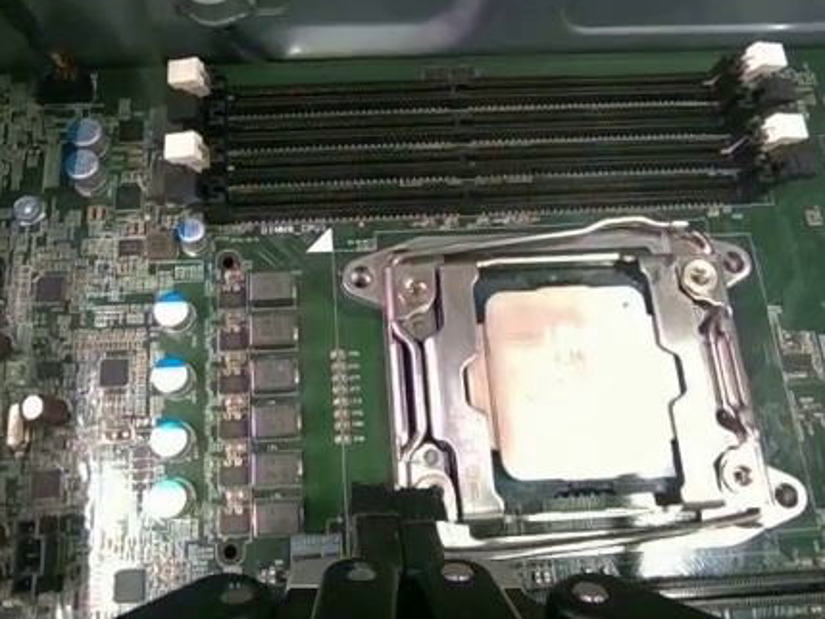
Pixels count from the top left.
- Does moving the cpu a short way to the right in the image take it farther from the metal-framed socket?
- yes
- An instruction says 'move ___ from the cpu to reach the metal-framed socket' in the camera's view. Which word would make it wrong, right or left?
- right
